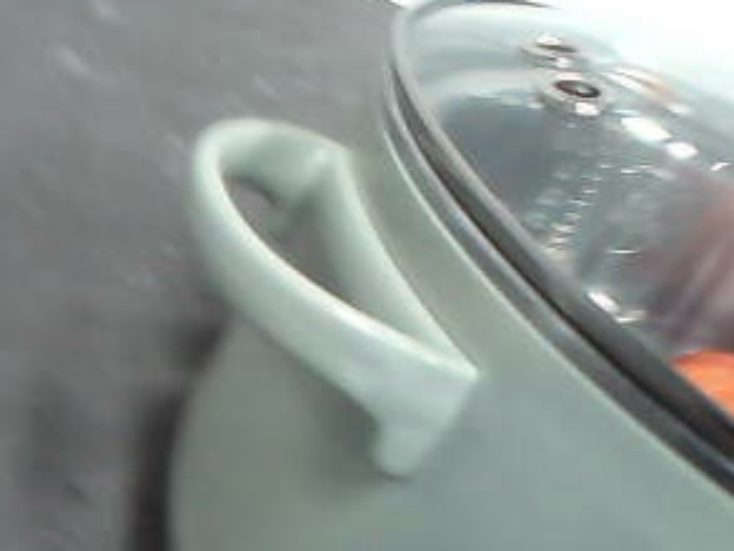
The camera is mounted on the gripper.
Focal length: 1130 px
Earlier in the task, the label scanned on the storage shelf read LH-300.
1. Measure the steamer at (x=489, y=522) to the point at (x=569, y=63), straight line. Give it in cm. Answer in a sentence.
The segment joining the steamer at (x=489, y=522) and the point at (x=569, y=63) has a length of 16.9 centimetres.
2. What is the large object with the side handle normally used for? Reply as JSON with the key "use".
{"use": "cooking food"}
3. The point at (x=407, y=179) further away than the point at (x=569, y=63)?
nope
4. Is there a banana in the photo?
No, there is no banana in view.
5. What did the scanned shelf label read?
LH-300
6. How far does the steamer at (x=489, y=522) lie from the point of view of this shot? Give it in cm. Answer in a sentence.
From the viewpoint of this photo, the steamer at (x=489, y=522) is 18.1 centimetres away.
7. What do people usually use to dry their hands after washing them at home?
A towel
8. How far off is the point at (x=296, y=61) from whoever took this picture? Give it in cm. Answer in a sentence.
The camera sees the point at (x=296, y=61) at a depth of 62.5 centimetres.
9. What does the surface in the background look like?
Dark grey and blurry
